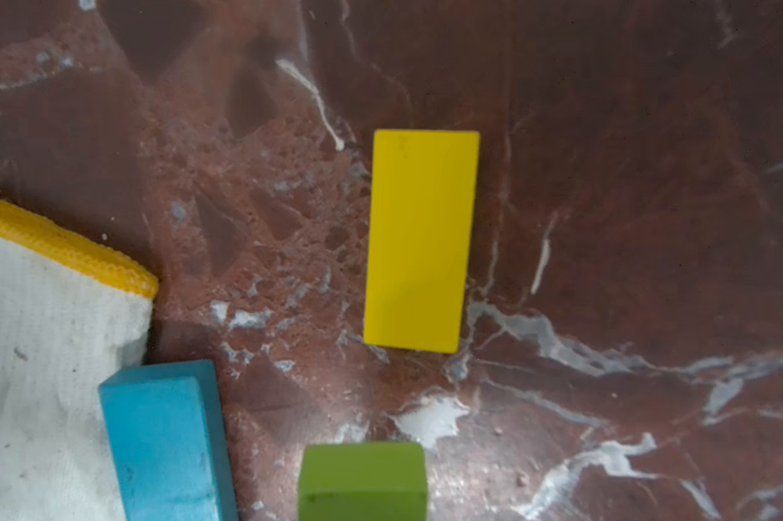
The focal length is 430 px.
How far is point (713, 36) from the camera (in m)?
0.096
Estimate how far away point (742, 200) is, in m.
0.101
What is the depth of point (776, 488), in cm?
11.4
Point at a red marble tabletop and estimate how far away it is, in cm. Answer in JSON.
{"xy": [687, 112], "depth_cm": 10.0}
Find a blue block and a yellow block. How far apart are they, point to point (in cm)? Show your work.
Blue block: pixel (170, 465), depth: about 12.8 cm
Yellow block: pixel (419, 241), depth: about 10.4 cm
Difference across the image: about 9.3 cm
Depth difference = 12.8 - 10.4 = 2.4 cm
Total distance = sqrt(difference across the image^2 + depth difference^2) = sqrt(9.3^2 + 2.4^2) = 9.6 cm
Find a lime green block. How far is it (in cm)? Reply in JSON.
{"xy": [361, 495], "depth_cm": 7.8}
